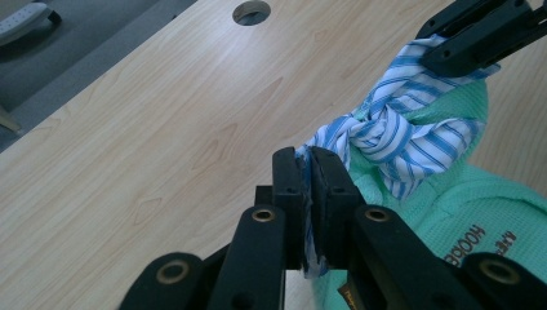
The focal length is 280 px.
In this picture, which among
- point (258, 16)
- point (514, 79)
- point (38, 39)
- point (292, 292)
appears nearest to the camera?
point (292, 292)

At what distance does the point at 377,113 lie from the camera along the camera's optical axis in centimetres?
10.9

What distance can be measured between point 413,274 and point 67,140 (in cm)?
35.1

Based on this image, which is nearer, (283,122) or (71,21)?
(283,122)

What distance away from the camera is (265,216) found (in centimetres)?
7.3

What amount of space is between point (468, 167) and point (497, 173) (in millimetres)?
30

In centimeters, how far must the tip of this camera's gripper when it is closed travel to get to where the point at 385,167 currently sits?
4.0

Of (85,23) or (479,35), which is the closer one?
(479,35)

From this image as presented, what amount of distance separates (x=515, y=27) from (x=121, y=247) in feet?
0.944

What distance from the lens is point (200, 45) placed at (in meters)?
0.336

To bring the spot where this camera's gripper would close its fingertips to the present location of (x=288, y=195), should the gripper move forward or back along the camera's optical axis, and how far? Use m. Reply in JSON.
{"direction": "back", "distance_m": 0.037}

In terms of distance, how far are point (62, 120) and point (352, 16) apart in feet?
1.156

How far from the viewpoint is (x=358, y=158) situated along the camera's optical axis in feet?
0.394

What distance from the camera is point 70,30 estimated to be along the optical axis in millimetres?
1247

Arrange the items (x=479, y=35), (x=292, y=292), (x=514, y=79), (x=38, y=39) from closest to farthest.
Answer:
(x=479, y=35) < (x=292, y=292) < (x=514, y=79) < (x=38, y=39)

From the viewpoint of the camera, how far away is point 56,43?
4.002ft

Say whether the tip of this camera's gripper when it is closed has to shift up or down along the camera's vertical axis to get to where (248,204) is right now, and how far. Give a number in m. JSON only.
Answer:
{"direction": "down", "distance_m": 0.035}

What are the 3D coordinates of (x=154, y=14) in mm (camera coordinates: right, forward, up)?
(-521, 1212, 612)

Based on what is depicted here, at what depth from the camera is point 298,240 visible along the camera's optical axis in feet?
0.256

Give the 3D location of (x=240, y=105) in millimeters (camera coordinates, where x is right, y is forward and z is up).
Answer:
(-34, 288, 51)

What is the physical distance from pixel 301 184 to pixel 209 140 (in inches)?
8.17

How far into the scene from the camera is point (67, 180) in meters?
0.275

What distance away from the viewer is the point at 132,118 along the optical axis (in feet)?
0.983

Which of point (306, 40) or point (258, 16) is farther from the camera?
point (258, 16)

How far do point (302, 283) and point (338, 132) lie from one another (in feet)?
0.487

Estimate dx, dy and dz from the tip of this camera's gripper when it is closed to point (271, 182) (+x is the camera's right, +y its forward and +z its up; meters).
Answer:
(-0.011, 0.132, -0.017)

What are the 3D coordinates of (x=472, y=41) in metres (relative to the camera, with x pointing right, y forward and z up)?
(0.071, 0.099, 0.040)
